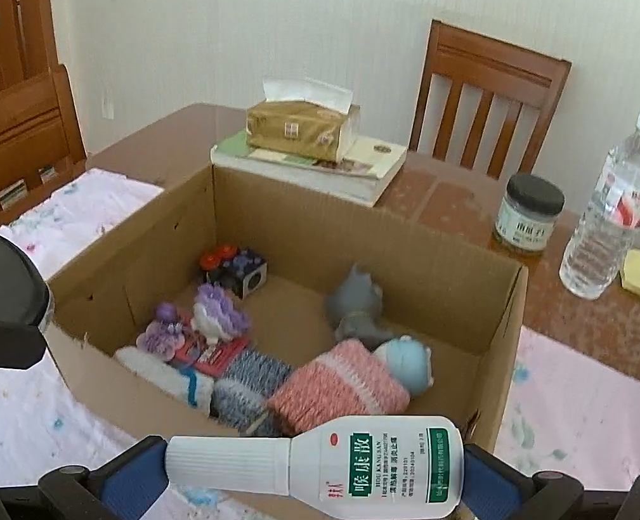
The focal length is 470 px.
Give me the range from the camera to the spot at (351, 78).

137.8 centimetres

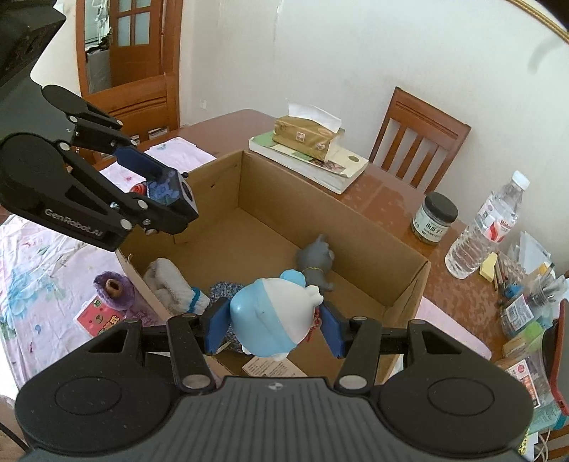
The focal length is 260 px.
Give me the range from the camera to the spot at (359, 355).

7.0 centimetres

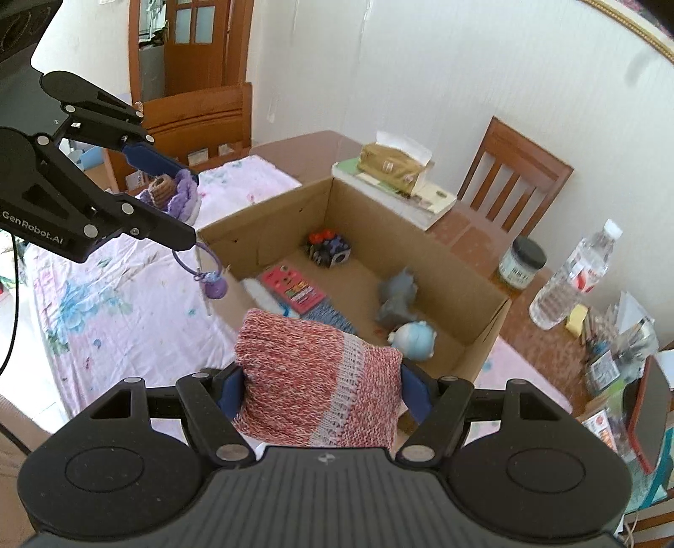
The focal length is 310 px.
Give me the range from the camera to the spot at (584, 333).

45.1 centimetres

